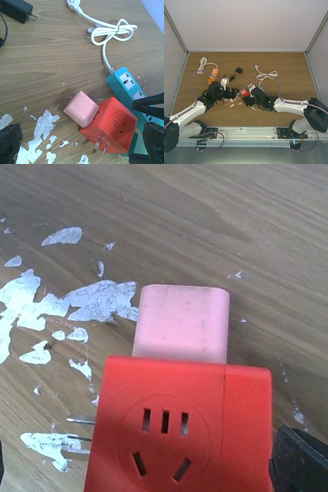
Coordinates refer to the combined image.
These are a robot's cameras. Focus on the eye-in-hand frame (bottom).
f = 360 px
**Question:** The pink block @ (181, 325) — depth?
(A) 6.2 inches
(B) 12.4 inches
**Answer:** (A)

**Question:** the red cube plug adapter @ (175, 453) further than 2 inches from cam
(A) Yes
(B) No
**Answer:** (A)

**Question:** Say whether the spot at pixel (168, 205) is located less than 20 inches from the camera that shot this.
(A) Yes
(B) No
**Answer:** (A)

